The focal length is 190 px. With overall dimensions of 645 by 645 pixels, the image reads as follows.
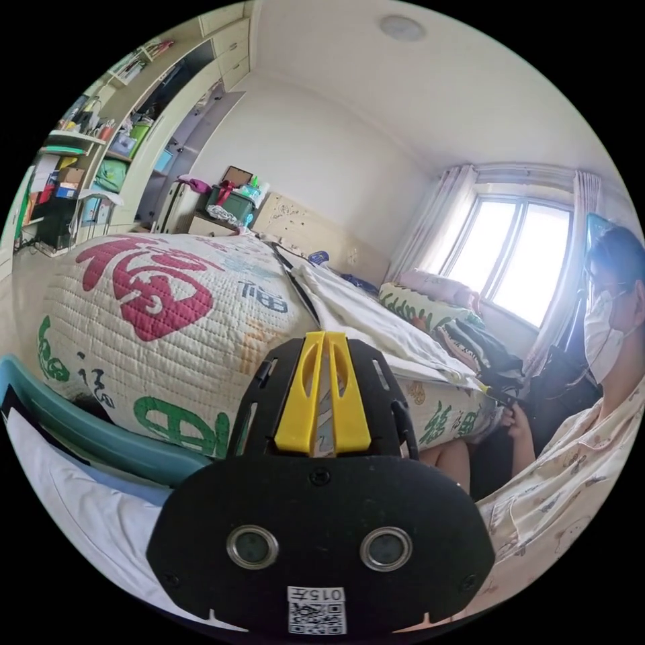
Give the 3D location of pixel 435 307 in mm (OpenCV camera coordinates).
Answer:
(1128, -226, 1755)

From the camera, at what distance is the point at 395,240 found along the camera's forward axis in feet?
11.98

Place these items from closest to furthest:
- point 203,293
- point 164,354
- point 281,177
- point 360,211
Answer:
point 164,354
point 203,293
point 281,177
point 360,211

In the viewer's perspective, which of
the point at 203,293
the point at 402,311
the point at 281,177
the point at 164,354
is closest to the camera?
the point at 164,354

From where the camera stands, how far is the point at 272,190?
2656 millimetres

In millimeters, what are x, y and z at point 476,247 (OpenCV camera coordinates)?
(2680, -1456, 2542)

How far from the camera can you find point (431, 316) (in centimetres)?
173.6

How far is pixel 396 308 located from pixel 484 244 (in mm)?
2290

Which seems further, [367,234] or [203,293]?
[367,234]

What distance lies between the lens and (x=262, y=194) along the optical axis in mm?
2530

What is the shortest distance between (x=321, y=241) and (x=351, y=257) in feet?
2.25

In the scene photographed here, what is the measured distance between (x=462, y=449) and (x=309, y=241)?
343.1cm

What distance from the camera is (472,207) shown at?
8.451ft

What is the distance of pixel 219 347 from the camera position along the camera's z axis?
27.3 cm

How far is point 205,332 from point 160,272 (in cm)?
13.6

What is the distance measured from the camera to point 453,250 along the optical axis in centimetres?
288.0

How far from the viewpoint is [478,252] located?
2512 millimetres

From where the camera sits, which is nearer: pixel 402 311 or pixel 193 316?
pixel 193 316

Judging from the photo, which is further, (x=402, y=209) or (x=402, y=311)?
(x=402, y=209)

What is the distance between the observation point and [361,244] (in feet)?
11.57

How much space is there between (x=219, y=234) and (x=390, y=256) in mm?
3318

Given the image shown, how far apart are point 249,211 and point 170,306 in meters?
2.98

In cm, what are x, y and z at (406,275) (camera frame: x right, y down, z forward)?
(117.3, -78.1, 255.1)
